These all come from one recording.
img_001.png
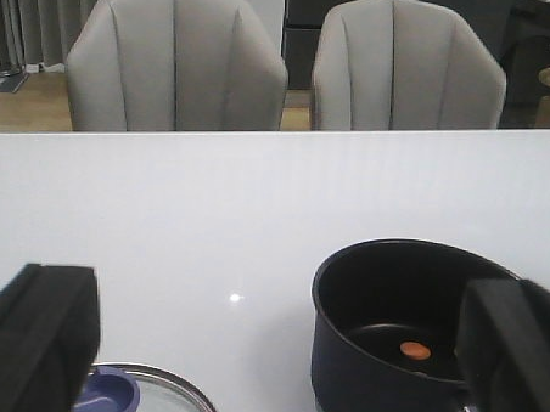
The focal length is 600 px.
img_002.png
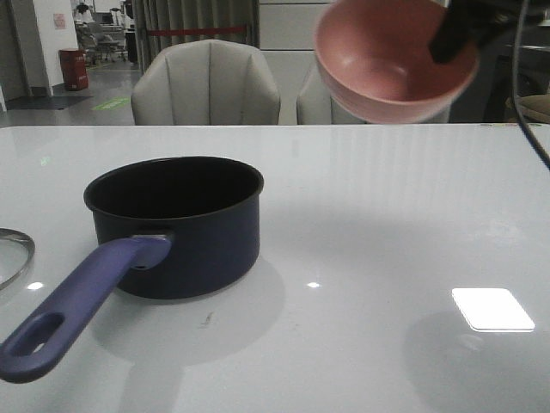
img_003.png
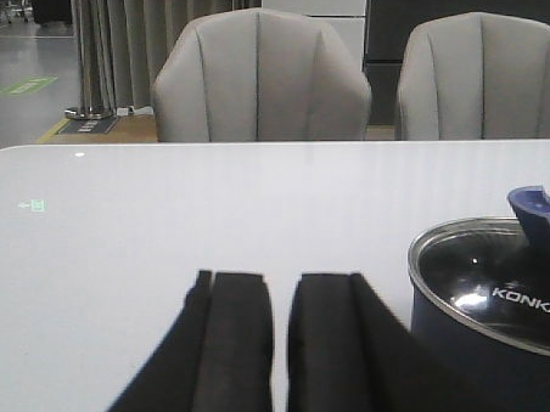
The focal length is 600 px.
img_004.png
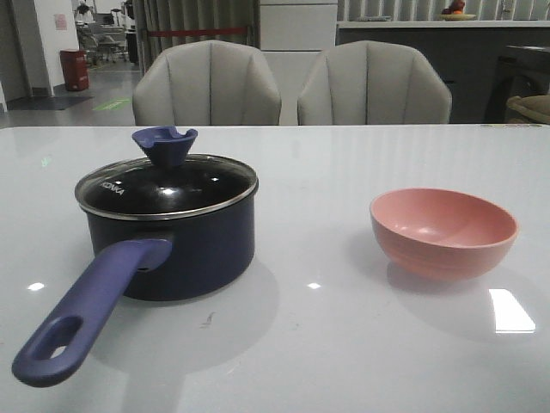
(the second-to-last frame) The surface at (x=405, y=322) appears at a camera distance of 1.6 ft.
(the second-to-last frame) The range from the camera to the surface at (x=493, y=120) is 4.6 ft.
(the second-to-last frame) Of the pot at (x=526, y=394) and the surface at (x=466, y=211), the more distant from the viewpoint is the surface at (x=466, y=211).
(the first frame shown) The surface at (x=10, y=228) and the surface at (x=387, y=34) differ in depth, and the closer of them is the surface at (x=10, y=228).
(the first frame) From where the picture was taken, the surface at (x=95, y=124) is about 4.3 ft away.
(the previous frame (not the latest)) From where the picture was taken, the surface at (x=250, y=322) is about 0.3 ft away.
